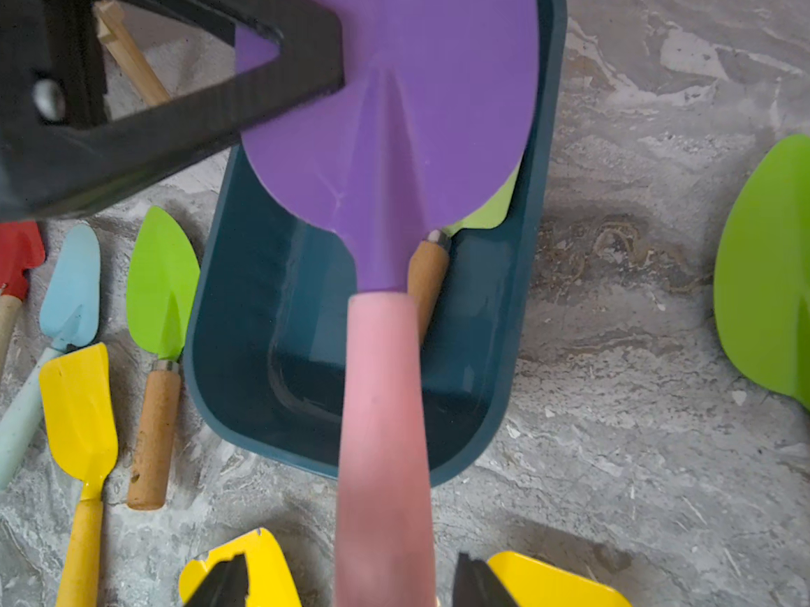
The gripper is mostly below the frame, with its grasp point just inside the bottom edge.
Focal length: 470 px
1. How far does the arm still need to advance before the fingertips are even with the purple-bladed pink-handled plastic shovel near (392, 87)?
6.4 cm.
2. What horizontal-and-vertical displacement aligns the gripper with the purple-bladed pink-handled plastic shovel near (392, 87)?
Right 0.8 cm; up 8.4 cm.
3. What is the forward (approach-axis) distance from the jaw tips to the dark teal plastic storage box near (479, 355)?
15.3 cm.
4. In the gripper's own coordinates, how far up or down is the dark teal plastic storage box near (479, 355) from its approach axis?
Down 4.0 cm.
